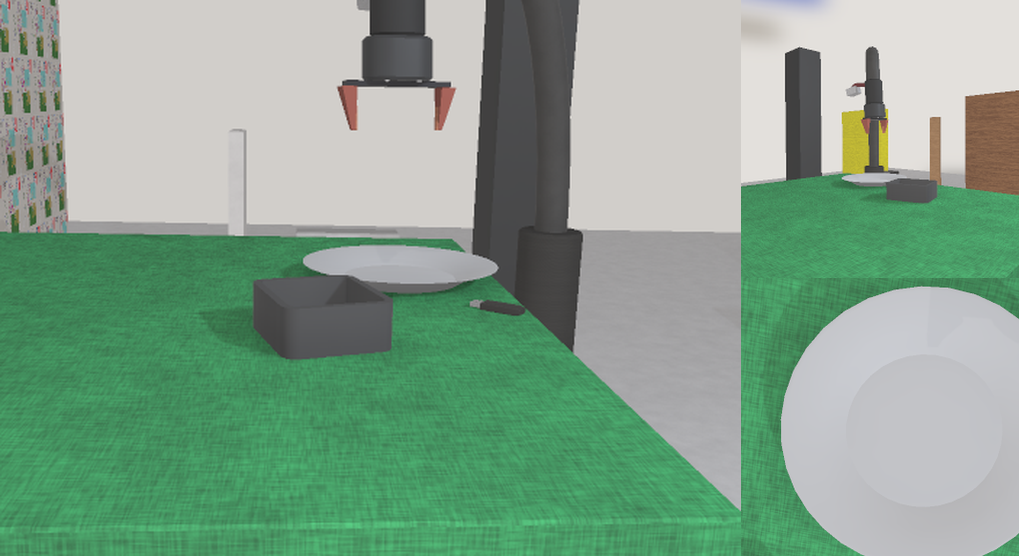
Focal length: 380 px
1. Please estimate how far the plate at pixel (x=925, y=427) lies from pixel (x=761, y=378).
Approximately 5.2 in.
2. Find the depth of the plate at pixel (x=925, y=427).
Approximately 11.6 in.
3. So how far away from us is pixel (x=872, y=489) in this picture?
Approximately 12.1 in.
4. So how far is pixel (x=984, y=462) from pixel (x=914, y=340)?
Approximately 4.4 in.
